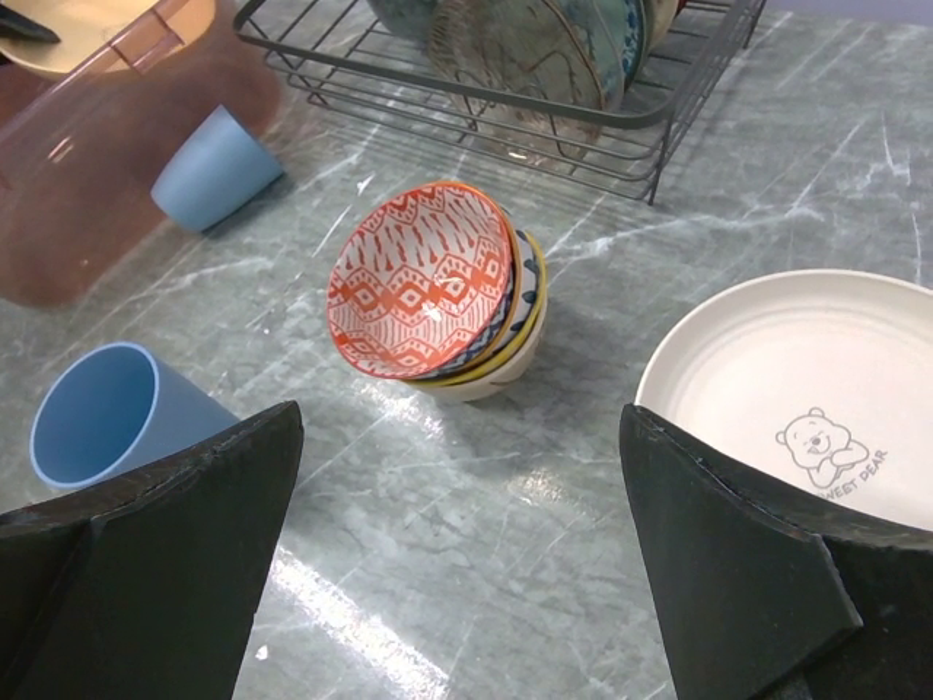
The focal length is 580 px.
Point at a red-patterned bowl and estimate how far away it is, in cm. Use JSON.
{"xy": [419, 276], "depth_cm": 37.0}
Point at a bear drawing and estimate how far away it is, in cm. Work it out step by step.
Location: (821, 445)
Edge pixels: (799, 464), (842, 428)
Size in pixels = √((842 − 799)² + (464 − 428)²) = 56 px
True size ≈ 3.1 cm
Distance from the camera = focal length × true size / size in pixels = 580 × 3.1 / 56 = 32.1 cm
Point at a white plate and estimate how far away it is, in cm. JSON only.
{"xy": [798, 372], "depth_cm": 32.4}
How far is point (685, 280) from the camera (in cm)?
39.9
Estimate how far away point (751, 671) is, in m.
0.078
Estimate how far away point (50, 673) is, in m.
0.067
